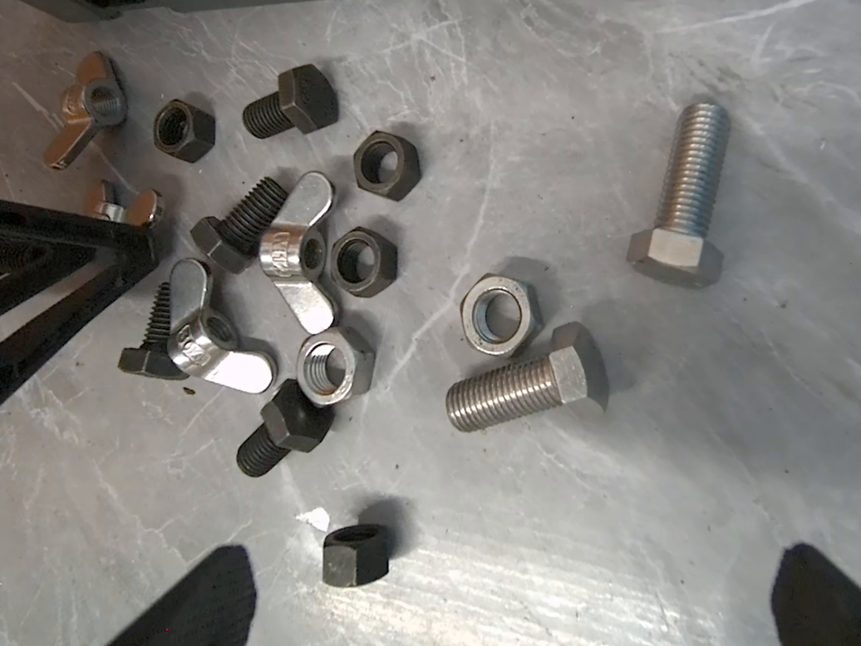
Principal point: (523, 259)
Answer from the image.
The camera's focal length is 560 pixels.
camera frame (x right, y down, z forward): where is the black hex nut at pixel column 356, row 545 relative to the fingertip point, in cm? (-4.8, 3.5, 8.2)
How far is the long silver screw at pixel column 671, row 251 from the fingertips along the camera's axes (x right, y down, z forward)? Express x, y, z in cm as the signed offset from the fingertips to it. (4.5, -5.1, 6.1)
